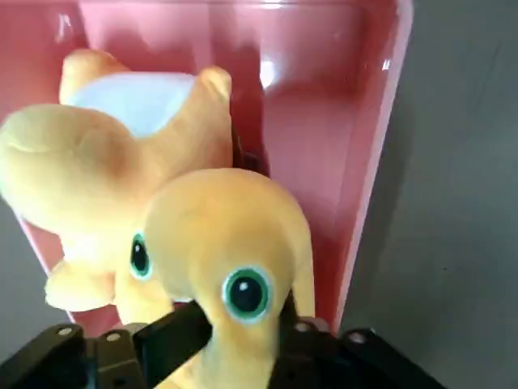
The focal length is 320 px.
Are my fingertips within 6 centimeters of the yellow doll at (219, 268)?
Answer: yep
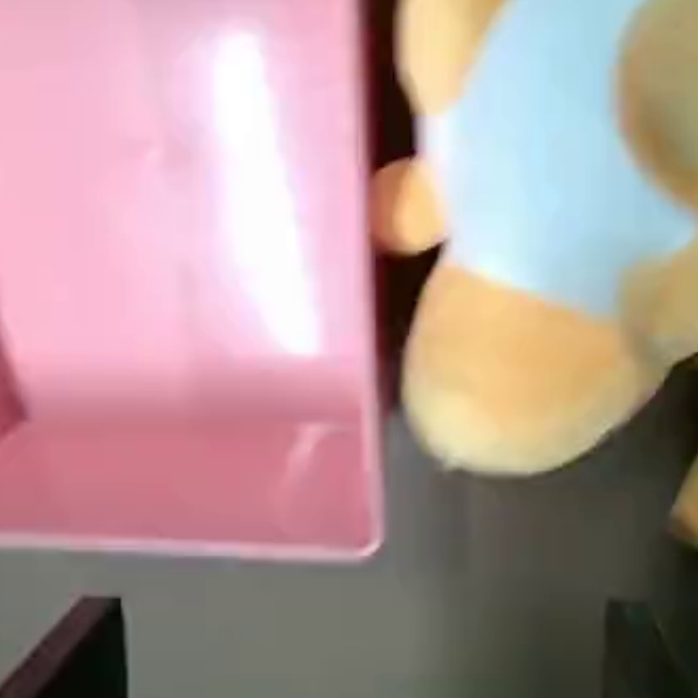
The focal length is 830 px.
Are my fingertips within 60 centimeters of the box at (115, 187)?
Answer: yep
